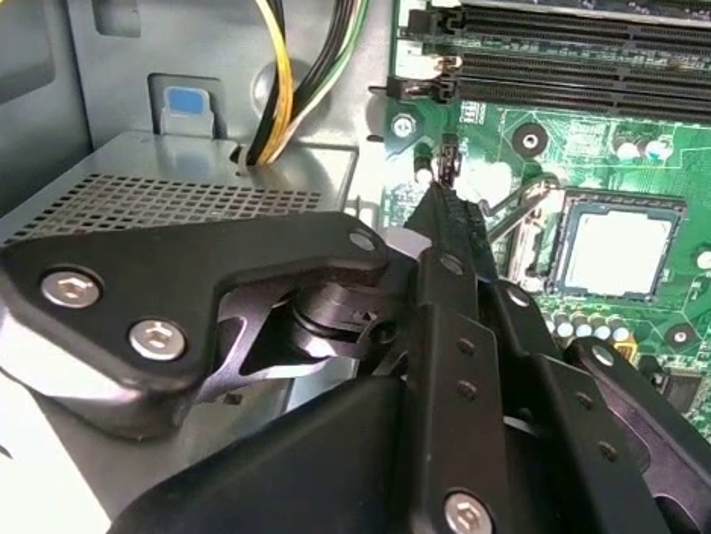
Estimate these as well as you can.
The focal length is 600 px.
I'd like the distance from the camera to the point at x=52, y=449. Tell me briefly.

Estimated at 2.7in.

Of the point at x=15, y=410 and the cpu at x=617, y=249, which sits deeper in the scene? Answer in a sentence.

The more distant is the cpu at x=617, y=249.

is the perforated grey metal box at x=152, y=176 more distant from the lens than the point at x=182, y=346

Yes.

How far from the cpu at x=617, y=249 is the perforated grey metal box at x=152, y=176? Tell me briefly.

About 6.3in, straight-line.

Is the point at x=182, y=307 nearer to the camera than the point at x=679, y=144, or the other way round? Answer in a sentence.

The point at x=182, y=307 is nearer.

